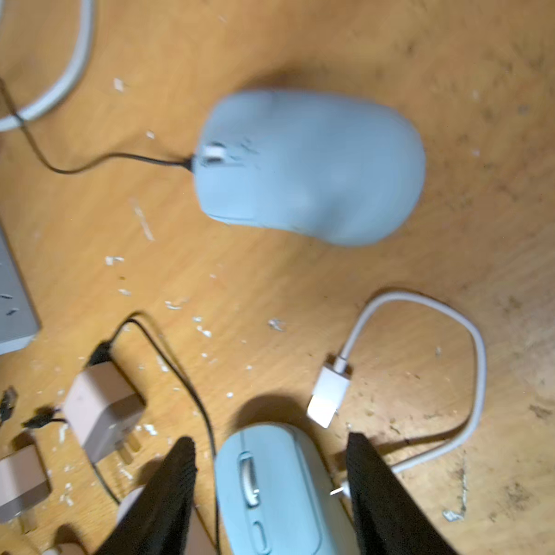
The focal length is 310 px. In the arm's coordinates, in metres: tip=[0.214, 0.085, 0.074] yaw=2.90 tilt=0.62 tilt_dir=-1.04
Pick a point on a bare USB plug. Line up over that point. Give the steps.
Bare USB plug: at (328, 394)
Where the gripper would land: (322, 382)
Offset right in the picture ~ 0.002 m
Offset up in the picture ~ -0.005 m
Picture right, in the arm's axes = (cos(yaw), sin(yaw)) = (cos(2.90), sin(2.90)) = (-0.971, 0.239)
Picture up, in the arm's axes = (-sin(yaw), cos(yaw)) = (-0.239, -0.971)
Move = offset right * picture right + offset up * picture up = 0.002 * (-0.971, 0.239) + (-0.005) * (-0.239, -0.971) = (-0.001, 0.005) m
Goal = tip + move = (0.214, 0.085) + (-0.001, 0.005) = (0.213, 0.090) m
Length of the move = sqrt((-0.001)**2 + 0.005**2) = 0.005 m
Lined up before the move (within 0.02 m)? 0.005 < 0.02, so yes
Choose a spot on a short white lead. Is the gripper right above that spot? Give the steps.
Short white lead: at (483, 370)
Where the gripper would land: (322, 382)
Offset right in the picture ~ 0.066 m
Offset up in the picture ~ 0.014 m
Picture right, in the arm's axes = (cos(yaw), sin(yaw)) = (cos(2.90), sin(2.90)) = (-0.971, 0.239)
Picture up, in the arm's axes = (-sin(yaw), cos(yaw)) = (-0.239, -0.971)
Move = offset right * picture right + offset up * picture up = 0.066 * (-0.971, 0.239) + 0.014 * (-0.239, -0.971) = (-0.067, 0.002) m
Goal = tip + move = (0.214, 0.085) + (-0.067, 0.002) = (0.147, 0.087) m
Length of the move = sqrt((-0.067)**2 + 0.002**2) = 0.067 m
Lined up (within 0.02 m)? 0.067 >= 0.02, so no
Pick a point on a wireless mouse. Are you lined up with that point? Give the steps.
Wireless mouse: at (307, 165)
Where the gripper would land: (322, 382)
Offset right in the picture ~ 0.002 m
Offset up in the picture ~ 0.090 m
Picture right, in the arm's axes = (cos(yaw), sin(yaw)) = (cos(2.90), sin(2.90)) = (-0.971, 0.239)
Picture up, in the arm's axes = (-sin(yaw), cos(yaw)) = (-0.239, -0.971)
Move = offset right * picture right + offset up * picture up = 0.002 * (-0.971, 0.239) + 0.090 * (-0.239, -0.971) = (-0.023, -0.087) m
Goal = tip + move = (0.214, 0.085) + (-0.023, -0.087) = (0.191, -0.002) m
Length of the move = sqrt((-0.023)**2 + (-0.087)**2) = 0.090 m
Lined up (within 0.02 m)? 0.090 >= 0.02, so no
